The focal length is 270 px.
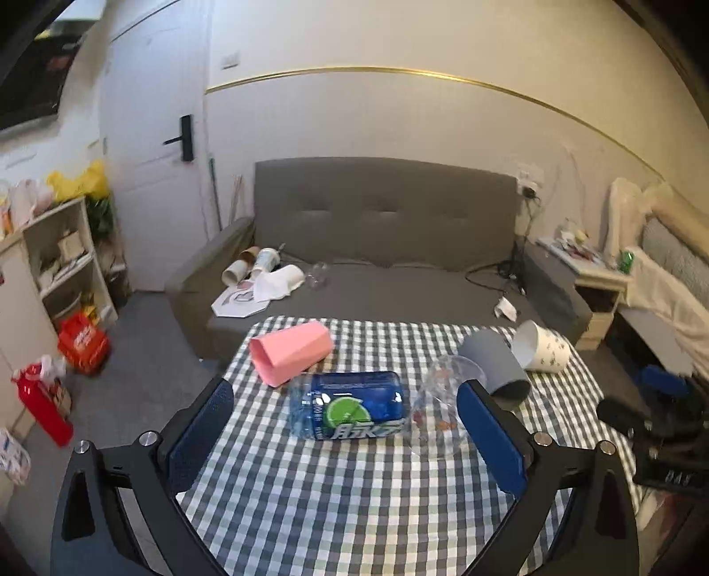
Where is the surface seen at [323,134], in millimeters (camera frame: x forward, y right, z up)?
(1014, -90, 728)

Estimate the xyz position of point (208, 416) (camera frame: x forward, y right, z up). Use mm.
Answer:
(82, -48, -40)

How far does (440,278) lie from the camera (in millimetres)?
1031

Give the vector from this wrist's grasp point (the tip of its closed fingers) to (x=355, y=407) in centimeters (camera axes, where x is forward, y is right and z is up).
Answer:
(10.8, 1.0, -6.1)

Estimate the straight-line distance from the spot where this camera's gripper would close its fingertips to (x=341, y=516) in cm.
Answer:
16.9

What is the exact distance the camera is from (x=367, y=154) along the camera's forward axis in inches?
41.10

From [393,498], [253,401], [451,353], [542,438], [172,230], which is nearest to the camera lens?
[542,438]

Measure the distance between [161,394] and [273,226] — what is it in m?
0.86

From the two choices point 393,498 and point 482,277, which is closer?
point 393,498

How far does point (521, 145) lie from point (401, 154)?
23.28 inches

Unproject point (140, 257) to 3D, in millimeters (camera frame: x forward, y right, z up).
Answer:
(1433, -1361, 309)

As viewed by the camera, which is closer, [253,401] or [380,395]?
[380,395]

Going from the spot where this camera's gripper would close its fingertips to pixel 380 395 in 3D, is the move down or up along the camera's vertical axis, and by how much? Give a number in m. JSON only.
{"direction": "down", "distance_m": 0.051}

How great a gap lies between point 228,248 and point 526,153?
1.39 meters

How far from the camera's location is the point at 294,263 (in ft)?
3.68

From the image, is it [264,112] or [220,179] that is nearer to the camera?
[264,112]

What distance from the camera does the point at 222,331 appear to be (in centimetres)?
80.0

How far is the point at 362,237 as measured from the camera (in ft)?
3.58

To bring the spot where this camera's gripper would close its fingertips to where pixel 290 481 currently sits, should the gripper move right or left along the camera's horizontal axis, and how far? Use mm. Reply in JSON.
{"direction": "left", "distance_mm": 52}

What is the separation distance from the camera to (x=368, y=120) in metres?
0.96

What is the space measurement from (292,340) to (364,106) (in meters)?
1.07

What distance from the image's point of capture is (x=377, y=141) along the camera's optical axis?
1.01 meters

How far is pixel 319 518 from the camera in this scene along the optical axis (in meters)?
0.19

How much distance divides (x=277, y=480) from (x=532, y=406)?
0.33m

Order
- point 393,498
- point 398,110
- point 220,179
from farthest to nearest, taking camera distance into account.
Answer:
point 220,179 → point 398,110 → point 393,498

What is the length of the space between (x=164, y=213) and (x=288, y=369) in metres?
1.49

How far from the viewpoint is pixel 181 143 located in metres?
1.05
